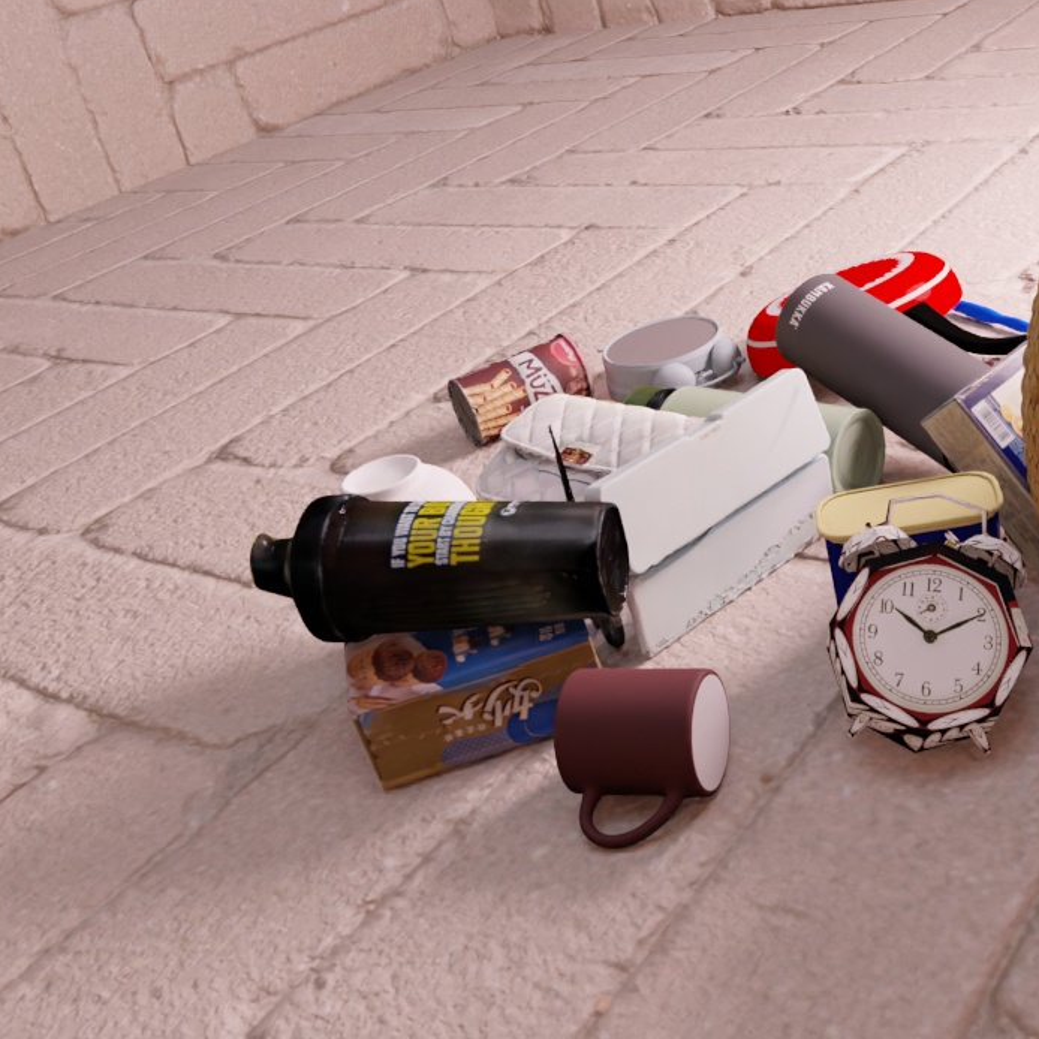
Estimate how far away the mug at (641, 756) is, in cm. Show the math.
Edges: (624, 667), (624, 848)
Actual size across the view ≈ 10.4 cm
Size in pixels = 848 - 667 = 181 px
Focal length ≈ 1370 px
Distance = focal length * actual size / size in pixels = 1370 * 10.4 / 181 = 78.7 cm
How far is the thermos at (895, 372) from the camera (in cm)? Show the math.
Edges: (801, 283), (955, 468)
Actual size across the view ≈ 18.7 cm
Size in pixels = sqrt((955 - 801)^2 + (468 - 283)^2) = 241 px
Distance = focal length * actual size / size in pixels = 1370 * 18.7 / 241 = 106.3 cm
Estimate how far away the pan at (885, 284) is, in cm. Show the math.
Edges: (748, 363), (1023, 320)
Actual size across the view ≈ 24.8 cm
Size in pixels = sqrt((1023 - 748)^2 + (363 - 320)^2) = 278 px
Distance = focal length * actual size / size in pixels = 1370 * 24.8 / 278 = 122.2 cm
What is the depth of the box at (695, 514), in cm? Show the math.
Edges: (801, 372), (641, 656)
Actual size across the view ≈ 22.5 cm
Size in pixels = sqrt((801 - 641)^2 + (656 - 372)^2) = 326 px
Distance = focal length * actual size / size in pixels = 1370 * 22.5 / 326 = 94.6 cm
